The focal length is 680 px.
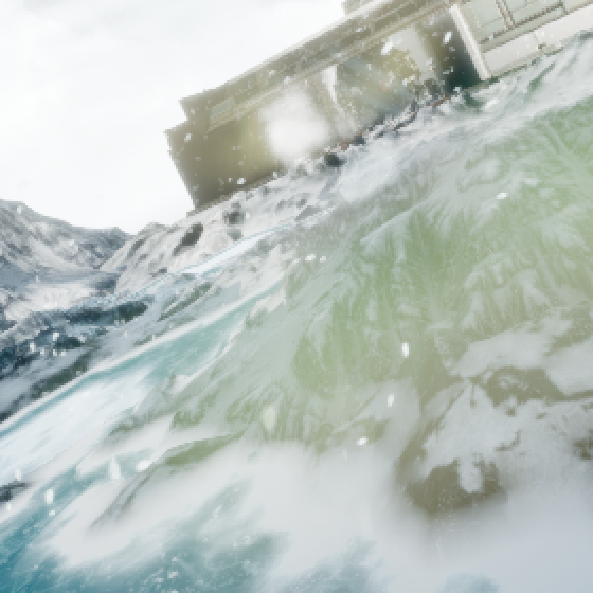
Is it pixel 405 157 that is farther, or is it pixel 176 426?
pixel 405 157

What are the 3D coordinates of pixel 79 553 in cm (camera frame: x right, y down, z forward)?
(-172, 198, 628)

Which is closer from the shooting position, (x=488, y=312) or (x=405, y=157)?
(x=488, y=312)

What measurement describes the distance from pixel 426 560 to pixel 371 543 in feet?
1.67

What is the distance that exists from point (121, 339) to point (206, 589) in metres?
9.20

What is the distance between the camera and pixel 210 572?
525cm

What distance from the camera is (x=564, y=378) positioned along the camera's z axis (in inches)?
162

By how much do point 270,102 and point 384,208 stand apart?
19.6 metres

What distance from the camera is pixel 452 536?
391 cm

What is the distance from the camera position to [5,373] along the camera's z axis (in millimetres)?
14152

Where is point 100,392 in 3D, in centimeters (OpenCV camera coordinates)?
(-308, 141, 1180)

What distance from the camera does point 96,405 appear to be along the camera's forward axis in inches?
452

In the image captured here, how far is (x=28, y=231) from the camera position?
27982mm

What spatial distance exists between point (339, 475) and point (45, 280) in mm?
22831

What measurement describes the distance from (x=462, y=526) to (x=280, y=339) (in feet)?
12.6

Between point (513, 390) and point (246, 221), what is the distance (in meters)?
18.0

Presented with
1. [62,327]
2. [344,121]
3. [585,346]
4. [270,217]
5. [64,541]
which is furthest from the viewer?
[344,121]

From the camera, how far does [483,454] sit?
13.4 feet

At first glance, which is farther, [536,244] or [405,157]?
[405,157]

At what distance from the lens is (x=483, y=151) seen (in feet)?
20.1

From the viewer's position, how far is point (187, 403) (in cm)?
807

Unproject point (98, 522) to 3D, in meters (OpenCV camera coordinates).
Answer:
(-1.61, 1.78, 6.37)

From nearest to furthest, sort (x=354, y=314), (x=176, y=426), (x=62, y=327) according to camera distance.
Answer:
1. (x=354, y=314)
2. (x=176, y=426)
3. (x=62, y=327)
